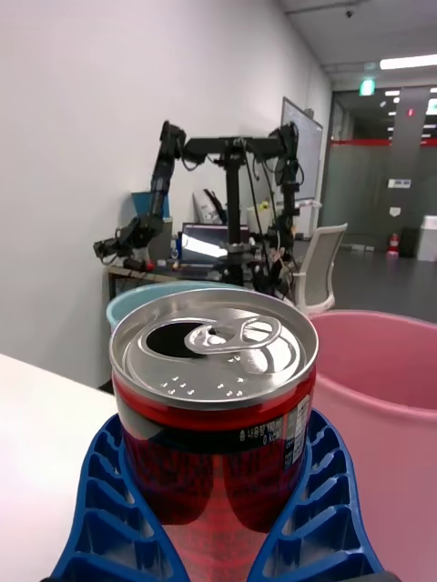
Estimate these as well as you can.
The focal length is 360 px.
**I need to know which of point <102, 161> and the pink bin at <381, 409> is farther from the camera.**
point <102, 161>

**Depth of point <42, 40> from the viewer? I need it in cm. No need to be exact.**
about 136cm

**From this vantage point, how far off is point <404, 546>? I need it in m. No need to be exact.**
about 0.23m

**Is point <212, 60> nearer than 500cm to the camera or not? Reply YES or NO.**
YES

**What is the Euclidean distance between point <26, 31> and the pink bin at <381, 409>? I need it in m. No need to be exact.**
about 1.71m

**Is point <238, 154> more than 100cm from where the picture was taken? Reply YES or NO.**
NO

